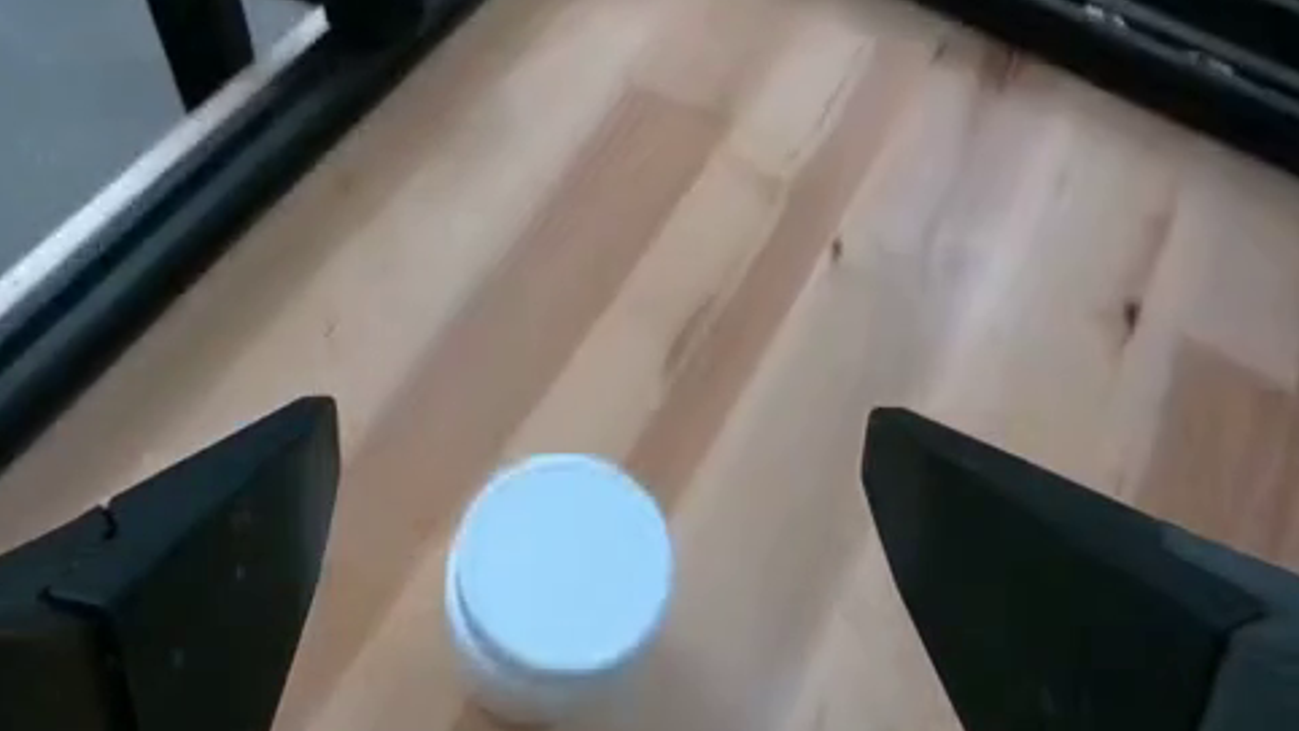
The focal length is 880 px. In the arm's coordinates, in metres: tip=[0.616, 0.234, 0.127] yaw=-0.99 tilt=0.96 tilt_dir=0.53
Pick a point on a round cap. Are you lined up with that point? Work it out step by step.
Round cap: pixel (564, 551)
Where the gripper would land if it went straight down: (584, 556)
Offset right in the picture: about -0.004 m
Offset up in the picture: about 0.001 m
Picture right, in the arm's axes = (cos(yaw), sin(yaw)) = (cos(-0.99), sin(-0.99)) = (0.549, -0.836)
Picture up, in the arm's axes = (-sin(yaw), cos(yaw)) = (0.836, 0.549)
Move = offset right * picture right + offset up * picture up = -0.004 * (0.549, -0.836) + 0.001 * (0.836, 0.549) = (-0.001, 0.004) m
New position = tip + move = (0.616, 0.234) + (-0.001, 0.004) = (0.615, 0.238) m
Length of the move = sqrt((-0.001)^2 + 0.004^2) = 0.004 m
Lined up (within 0.02 m)? 0.004 < 0.02, so yes
